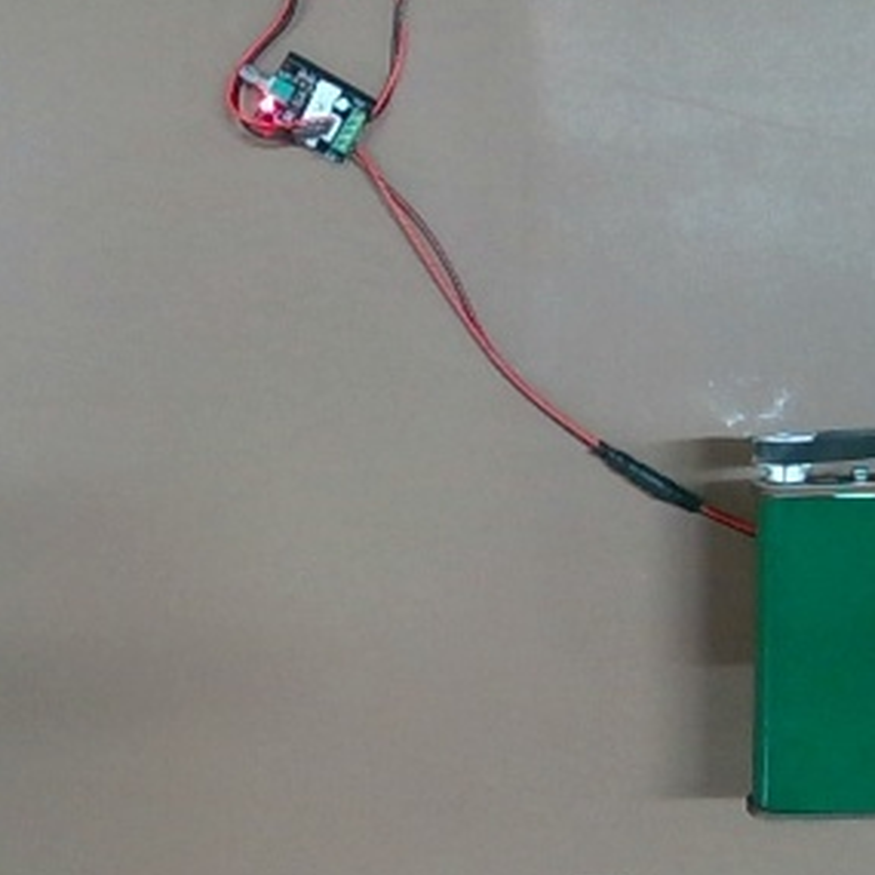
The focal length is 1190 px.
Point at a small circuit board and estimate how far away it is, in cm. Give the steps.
Location: (323, 112)
Edge pixels: (268, 82), (361, 134)
Span in the image = sqrt((361 - 268)^2 + (134 - 82)^2) = 107 px
True span ≈ 5.1 cm
Depth = focal length * true span / span in the image = 1190 * 5.1 / 107 = 56.7 cm
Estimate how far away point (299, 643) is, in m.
0.620
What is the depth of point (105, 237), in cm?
59.4
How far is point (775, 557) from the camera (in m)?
0.532
